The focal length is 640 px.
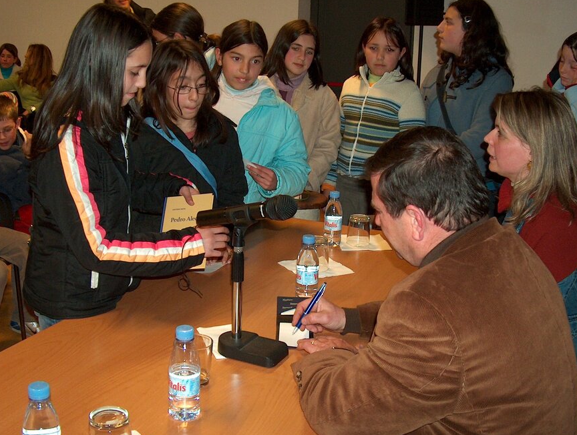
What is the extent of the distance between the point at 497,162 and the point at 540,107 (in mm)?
257

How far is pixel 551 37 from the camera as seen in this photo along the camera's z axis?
6399 mm

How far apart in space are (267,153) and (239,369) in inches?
58.7

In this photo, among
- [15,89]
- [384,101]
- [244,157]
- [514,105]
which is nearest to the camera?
[514,105]

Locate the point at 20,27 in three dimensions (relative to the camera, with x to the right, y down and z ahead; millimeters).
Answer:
(-3555, -2528, 8475)

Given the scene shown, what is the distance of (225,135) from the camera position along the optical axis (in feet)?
8.37

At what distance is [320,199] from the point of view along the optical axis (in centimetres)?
316

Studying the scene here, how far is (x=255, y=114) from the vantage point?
299 cm

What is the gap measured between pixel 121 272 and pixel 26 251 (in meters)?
2.08

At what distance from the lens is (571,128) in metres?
2.31

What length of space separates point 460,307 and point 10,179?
11.8 ft

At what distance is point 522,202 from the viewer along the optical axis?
228 centimetres

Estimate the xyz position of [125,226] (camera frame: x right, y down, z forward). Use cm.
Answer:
(-49, 3, 191)

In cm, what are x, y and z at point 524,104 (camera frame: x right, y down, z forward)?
(87, -42, 237)

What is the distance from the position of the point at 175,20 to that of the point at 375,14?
4355 millimetres

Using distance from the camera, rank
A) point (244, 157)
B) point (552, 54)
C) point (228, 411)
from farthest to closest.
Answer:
1. point (552, 54)
2. point (244, 157)
3. point (228, 411)

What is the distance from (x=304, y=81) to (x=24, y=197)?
196 cm

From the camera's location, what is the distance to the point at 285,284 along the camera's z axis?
2296 millimetres

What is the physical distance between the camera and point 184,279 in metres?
2.26

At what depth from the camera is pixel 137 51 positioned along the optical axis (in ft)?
5.85

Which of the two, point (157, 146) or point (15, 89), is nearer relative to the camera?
point (157, 146)

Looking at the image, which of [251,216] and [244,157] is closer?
[251,216]
